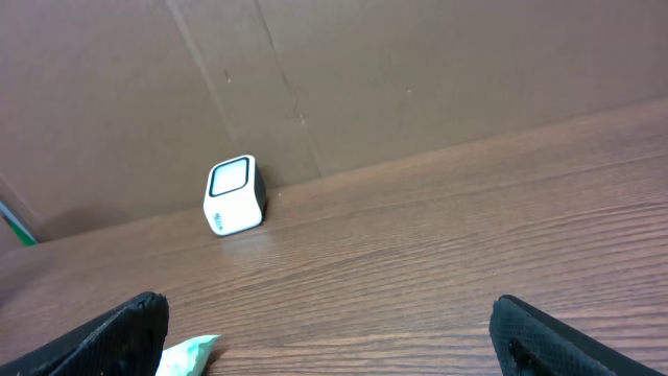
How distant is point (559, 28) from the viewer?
0.486 m

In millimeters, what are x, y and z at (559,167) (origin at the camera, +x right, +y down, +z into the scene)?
(298, -25, 437)

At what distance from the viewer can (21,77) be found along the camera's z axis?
0.660 meters

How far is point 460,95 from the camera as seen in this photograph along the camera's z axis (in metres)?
0.551

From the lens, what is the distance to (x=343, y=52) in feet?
1.796

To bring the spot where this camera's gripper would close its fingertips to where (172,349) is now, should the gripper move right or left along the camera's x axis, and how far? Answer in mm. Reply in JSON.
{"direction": "left", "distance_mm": 153}

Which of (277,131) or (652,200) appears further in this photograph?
(277,131)

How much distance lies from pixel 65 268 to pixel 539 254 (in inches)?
31.64

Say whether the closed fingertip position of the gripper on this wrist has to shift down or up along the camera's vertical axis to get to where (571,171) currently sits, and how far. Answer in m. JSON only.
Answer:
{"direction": "up", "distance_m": 0.054}

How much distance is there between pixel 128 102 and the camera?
0.650 metres

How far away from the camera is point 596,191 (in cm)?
37.6

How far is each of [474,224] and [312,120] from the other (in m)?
0.337

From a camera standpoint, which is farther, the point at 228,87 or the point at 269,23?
the point at 228,87

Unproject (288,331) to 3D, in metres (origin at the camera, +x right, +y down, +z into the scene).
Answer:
(-0.043, 0.146, 0.340)

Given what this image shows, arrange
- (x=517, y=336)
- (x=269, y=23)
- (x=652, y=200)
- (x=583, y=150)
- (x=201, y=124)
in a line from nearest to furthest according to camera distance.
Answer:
(x=517, y=336) < (x=652, y=200) < (x=583, y=150) < (x=269, y=23) < (x=201, y=124)

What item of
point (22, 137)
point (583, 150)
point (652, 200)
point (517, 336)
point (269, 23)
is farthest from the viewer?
point (22, 137)

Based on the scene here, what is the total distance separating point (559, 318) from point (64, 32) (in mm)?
831

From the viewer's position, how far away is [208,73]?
59.8cm

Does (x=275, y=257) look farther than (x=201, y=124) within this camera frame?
No

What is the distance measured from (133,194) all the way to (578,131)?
0.866m

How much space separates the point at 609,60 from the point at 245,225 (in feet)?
1.990

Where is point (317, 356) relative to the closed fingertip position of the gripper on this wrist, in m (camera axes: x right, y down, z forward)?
(-0.012, 0.118, 0.208)

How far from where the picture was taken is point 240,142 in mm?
655

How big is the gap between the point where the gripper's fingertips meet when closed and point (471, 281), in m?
0.270

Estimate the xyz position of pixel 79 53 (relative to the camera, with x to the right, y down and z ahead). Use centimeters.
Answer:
(-46.2, -24.4, 61.7)

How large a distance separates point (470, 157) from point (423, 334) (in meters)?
0.338

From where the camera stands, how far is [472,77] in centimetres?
53.5
